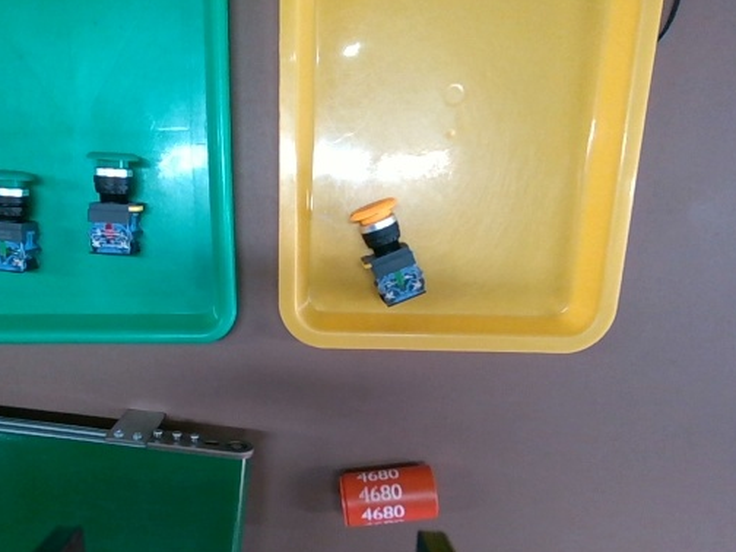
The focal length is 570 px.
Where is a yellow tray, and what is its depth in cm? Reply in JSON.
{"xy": [485, 107], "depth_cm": 43.2}
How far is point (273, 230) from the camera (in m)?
0.461
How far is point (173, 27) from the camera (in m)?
0.428
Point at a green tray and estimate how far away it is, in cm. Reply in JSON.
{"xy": [21, 78], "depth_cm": 44.2}
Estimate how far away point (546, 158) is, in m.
0.439
